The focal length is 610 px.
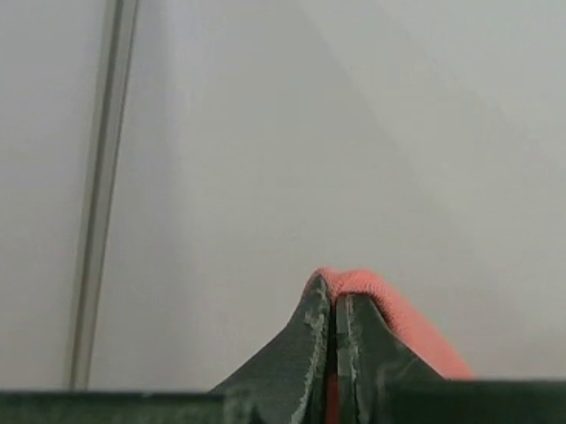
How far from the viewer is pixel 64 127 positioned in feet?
2.329

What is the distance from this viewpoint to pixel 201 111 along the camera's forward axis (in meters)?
0.794

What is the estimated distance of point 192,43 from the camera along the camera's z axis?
76.7cm

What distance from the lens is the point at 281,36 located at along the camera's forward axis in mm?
754

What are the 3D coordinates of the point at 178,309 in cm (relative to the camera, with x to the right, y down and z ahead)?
(-14.8, 13.9, 88.9)

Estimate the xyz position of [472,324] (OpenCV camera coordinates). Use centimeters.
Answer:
(27.4, 16.3, 84.9)

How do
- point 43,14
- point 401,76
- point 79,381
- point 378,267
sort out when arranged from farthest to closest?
point 79,381 > point 378,267 > point 401,76 > point 43,14

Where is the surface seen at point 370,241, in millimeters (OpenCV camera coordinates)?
(121, 40, 826)

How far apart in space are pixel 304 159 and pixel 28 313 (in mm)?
378

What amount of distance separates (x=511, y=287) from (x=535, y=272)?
0.133 feet

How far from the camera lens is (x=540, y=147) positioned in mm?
759

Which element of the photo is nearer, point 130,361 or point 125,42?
point 125,42

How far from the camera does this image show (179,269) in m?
0.868

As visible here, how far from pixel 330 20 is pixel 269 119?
5.74 inches

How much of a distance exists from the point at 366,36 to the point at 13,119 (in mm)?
404

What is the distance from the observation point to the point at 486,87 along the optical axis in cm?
74.3

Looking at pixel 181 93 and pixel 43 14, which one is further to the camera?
pixel 181 93

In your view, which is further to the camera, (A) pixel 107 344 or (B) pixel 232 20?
(A) pixel 107 344

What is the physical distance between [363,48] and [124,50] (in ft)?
0.958

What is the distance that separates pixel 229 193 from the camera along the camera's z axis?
32.51 inches

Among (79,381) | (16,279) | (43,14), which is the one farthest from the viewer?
(79,381)

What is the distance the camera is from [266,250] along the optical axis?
33.33 inches

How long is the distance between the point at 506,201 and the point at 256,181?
1.103ft
